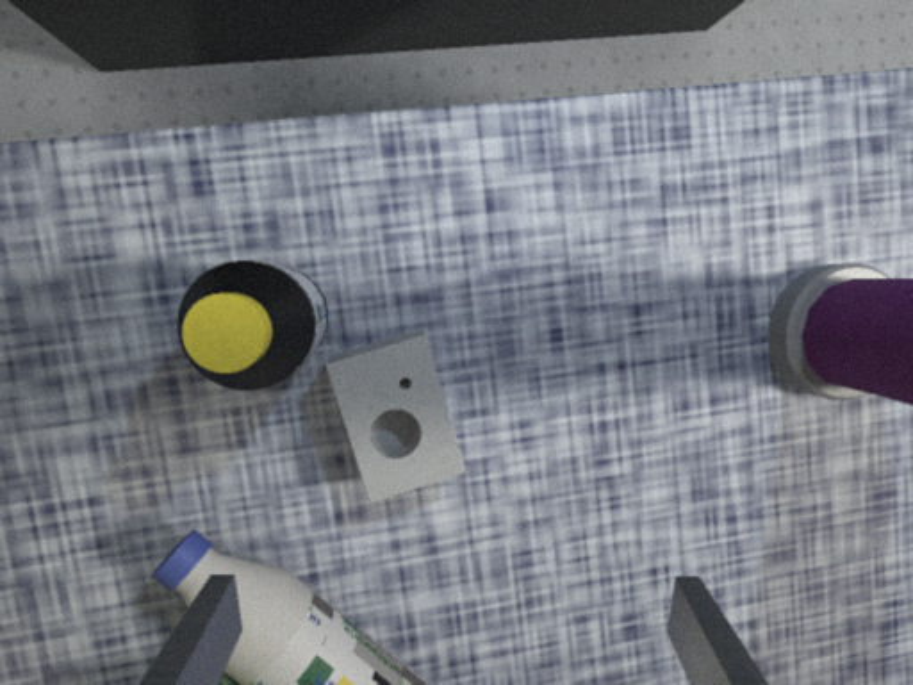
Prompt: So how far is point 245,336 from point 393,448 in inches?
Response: 5.5

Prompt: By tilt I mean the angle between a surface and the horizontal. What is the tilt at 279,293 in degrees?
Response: 57

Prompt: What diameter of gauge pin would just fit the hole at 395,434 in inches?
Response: 1.1

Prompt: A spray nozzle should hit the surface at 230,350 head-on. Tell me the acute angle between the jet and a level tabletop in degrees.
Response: 90

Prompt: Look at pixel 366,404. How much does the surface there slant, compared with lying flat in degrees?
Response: 0

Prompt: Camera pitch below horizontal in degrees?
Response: 80

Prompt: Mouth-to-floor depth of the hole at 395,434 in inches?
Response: 0.9

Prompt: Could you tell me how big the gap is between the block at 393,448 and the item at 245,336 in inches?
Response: 0.4

